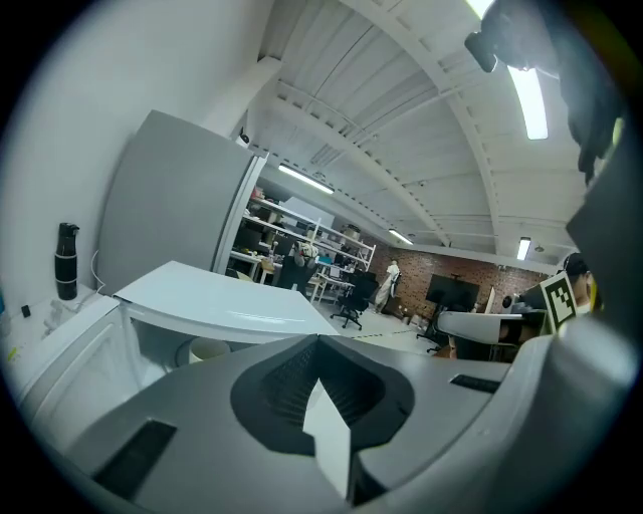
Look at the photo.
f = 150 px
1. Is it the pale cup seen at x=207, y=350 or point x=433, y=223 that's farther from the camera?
point x=433, y=223
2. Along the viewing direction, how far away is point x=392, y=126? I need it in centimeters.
146.0 centimeters
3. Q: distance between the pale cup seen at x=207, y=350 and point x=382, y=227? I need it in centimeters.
516.9 centimeters
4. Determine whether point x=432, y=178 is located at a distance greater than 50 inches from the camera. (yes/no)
yes
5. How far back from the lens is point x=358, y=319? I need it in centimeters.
355.8 centimeters
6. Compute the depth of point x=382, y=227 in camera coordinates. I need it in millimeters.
4767 millimeters
